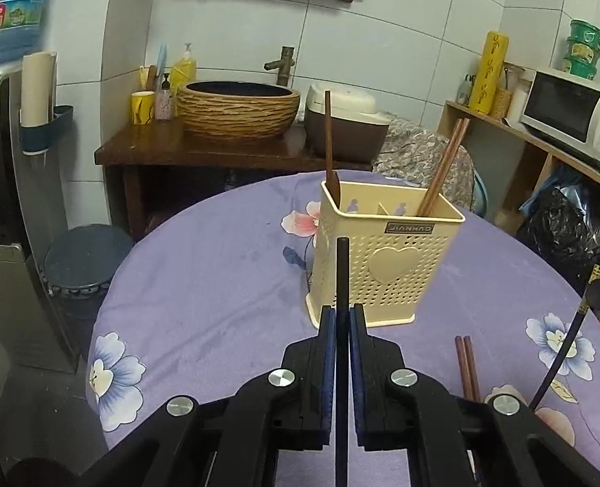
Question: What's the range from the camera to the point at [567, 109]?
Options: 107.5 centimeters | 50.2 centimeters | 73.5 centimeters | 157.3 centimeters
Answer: 73.5 centimeters

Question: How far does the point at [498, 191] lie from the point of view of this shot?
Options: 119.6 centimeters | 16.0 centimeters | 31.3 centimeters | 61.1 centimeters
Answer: 119.6 centimeters

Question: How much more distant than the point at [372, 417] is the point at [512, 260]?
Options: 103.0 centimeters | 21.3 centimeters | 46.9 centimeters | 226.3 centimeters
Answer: 46.9 centimeters

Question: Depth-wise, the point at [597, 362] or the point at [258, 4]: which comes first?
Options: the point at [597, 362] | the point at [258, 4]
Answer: the point at [597, 362]

